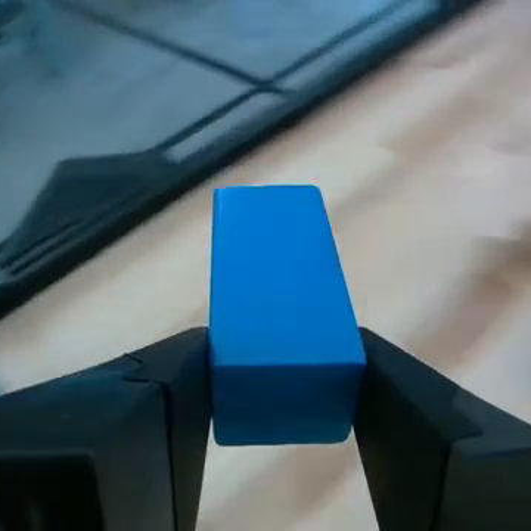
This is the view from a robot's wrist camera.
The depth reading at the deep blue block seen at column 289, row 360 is 88 millimetres.
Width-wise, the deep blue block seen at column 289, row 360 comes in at 29 millimetres.
